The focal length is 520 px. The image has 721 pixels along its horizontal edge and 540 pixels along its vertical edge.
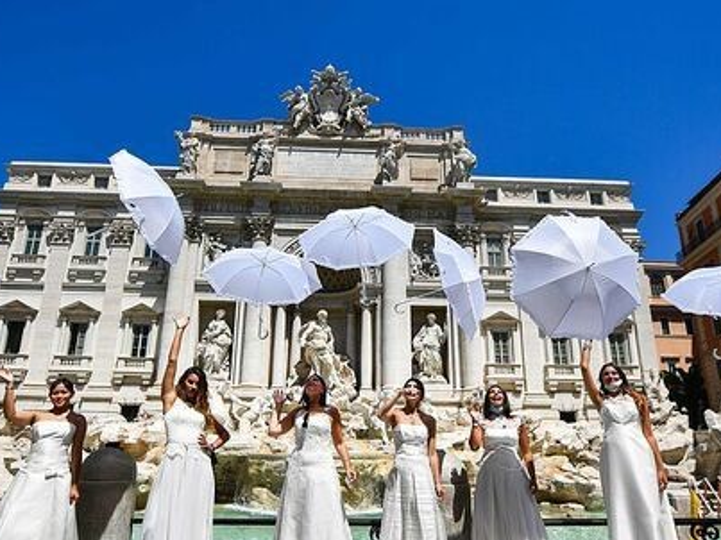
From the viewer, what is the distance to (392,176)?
28174 mm

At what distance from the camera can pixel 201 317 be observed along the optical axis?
85.3ft

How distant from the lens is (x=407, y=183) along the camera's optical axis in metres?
29.1

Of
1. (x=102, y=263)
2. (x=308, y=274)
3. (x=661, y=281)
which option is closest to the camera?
(x=308, y=274)

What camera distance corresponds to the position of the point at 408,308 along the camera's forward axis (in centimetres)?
2593

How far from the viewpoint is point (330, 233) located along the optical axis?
7583 mm

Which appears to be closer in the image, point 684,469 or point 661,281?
point 684,469

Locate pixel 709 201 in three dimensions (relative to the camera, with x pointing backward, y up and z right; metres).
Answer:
(-32.58, 4.22, 21.55)

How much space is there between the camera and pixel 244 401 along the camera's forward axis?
19.9m

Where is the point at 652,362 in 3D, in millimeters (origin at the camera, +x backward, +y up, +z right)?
(-26124, -4656, 14656)

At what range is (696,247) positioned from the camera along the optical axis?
107ft

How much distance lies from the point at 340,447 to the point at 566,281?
264 cm

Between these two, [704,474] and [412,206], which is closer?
[704,474]

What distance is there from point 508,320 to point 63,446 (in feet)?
79.1

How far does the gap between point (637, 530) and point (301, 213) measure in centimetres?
2410

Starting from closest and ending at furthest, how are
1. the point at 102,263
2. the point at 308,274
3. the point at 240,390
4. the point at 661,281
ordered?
the point at 308,274 → the point at 240,390 → the point at 102,263 → the point at 661,281

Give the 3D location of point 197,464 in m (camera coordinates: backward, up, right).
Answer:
(-4.67, -1.76, -1.47)

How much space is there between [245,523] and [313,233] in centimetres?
399

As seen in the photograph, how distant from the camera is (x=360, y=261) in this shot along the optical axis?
7350 millimetres

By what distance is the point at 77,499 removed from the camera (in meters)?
4.84

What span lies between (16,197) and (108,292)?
25.2 ft

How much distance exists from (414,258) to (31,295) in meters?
19.6

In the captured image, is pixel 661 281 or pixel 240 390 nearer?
pixel 240 390
